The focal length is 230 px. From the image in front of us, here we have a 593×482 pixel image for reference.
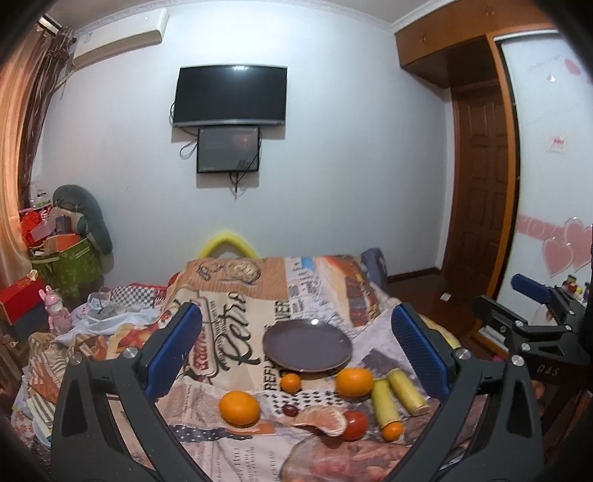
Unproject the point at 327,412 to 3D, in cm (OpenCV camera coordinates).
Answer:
(4.3, 24.6, 25.2)

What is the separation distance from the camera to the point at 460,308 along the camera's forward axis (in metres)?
1.50

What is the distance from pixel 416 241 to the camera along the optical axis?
199.3 cm

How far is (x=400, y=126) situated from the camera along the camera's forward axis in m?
1.64

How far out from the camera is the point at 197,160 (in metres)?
1.25

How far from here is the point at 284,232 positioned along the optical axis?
62.93 inches

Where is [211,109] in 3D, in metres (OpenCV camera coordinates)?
(-0.530, -0.803, 1.175)

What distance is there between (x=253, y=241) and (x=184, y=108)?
3.347ft

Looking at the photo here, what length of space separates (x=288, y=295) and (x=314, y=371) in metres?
0.33

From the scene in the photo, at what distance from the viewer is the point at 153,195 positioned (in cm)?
127.1

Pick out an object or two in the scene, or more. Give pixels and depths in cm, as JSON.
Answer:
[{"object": "pomelo segment", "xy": [322, 421], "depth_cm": 23.8}, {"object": "dark purple plate", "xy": [307, 346], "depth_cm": 46.5}, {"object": "red tomato", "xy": [356, 424], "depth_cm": 23.5}, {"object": "dark grape", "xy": [290, 410], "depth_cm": 29.2}, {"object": "wooden floor", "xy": [418, 285], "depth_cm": 195.1}, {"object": "printed cloth", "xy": [230, 307], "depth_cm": 57.4}]

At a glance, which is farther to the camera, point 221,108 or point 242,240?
point 242,240

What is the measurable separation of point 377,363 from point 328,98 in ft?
5.37

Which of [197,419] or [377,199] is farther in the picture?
[377,199]

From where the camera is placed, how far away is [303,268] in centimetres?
81.5

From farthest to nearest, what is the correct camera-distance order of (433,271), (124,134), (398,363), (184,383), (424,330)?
(433,271) > (124,134) > (398,363) > (184,383) > (424,330)

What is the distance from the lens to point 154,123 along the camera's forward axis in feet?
3.76

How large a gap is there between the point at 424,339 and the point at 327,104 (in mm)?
1701
